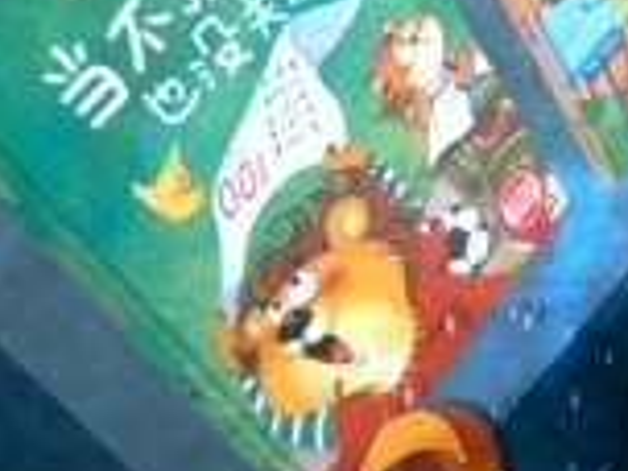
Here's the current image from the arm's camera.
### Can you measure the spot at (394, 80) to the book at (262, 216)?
Straight line: 1.6 centimeters.

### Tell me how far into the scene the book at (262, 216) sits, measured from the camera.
The camera is 7.5 centimeters from the book at (262, 216).

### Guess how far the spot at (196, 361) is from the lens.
7.3 centimeters, roughly.

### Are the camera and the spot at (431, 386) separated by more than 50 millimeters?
Yes

